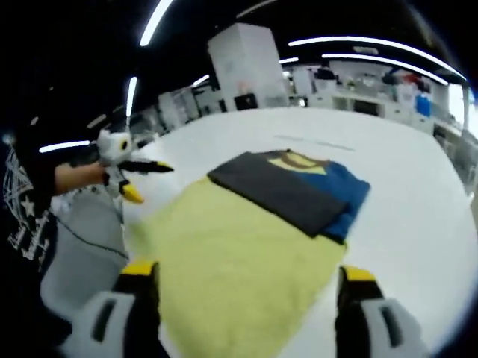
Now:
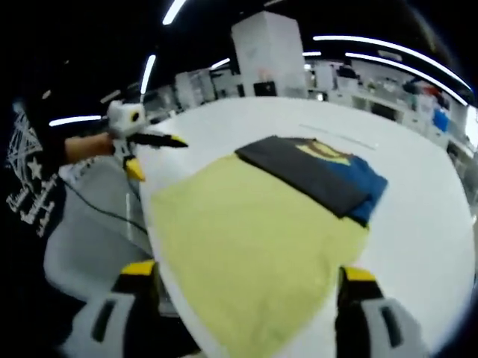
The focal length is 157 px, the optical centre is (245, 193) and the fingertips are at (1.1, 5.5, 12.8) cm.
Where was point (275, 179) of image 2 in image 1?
[244, 200]
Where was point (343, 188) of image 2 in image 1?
[316, 202]
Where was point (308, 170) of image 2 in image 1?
[279, 186]
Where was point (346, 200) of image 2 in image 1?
[320, 215]
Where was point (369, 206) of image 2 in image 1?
[348, 218]
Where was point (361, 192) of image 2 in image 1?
[337, 202]
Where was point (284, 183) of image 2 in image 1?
[253, 204]
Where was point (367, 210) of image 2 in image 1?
[344, 224]
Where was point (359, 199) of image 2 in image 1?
[334, 212]
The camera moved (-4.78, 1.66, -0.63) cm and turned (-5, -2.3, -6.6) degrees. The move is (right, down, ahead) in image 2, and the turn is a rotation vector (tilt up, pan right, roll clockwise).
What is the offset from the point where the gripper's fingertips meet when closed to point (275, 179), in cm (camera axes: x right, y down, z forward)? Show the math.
In image 1: (244, 200)
Lens distortion: small
With the camera's turn undone = (244, 200) rotated by (5, 2.3, 6.6) degrees = (250, 187)
Shift in x = 250 - 275 = -25 px
Pixels from centre = 250 - 245 = 5 px
Depth = (focal length · move right - pixels from centre · move ahead) / shift = (157 · (-4.78) - 5 · (-0.63)) / (-25) = (-750.46 - (-3.15)) / (-25) = -747.31 / (-25) = 29.9 cm
Right of the camera = (x - centre x) · depth / focal length = (275 - 245) · 29.9 / 157 = 5.7 cm
Down from the camera = (y - centre y) · depth / focal length = (179 - 193) · 29.9 / 157 = -2.7 cm
From the fingertips = (right, down, depth) - fingertips = (5.7, -2.7, 29.9) - (1.1, 5.5, 12.8) = (4.6, -8.2, 17.1) cm
Between the fingers? no
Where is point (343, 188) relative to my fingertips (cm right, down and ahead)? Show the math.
In image 1: (316, 202)
Lens distortion: too large to triangulate
Depth by eye ≈ 23.6 cm
Right of the camera ≈ 17.1 cm
Down from the camera ≈ -0.9 cm
From the fingertips = (right, down, depth) - fingertips = (17.1, -0.9, 23.6) - (1.1, 5.5, 12.8) = (16.0, -6.4, 10.8) cm
Between the fingers? no
